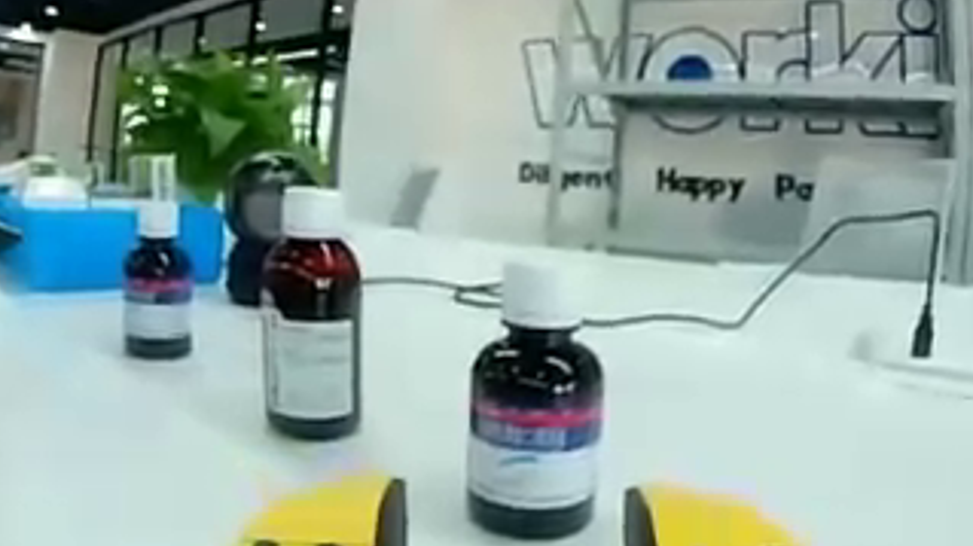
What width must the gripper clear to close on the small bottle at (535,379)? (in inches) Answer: About 1.7 in across.
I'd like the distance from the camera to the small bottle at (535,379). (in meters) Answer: Estimated at 0.202 m.
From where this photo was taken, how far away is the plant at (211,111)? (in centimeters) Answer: I'd say 82.3 cm.
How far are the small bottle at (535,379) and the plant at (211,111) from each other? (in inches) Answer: 31.1 in or so.
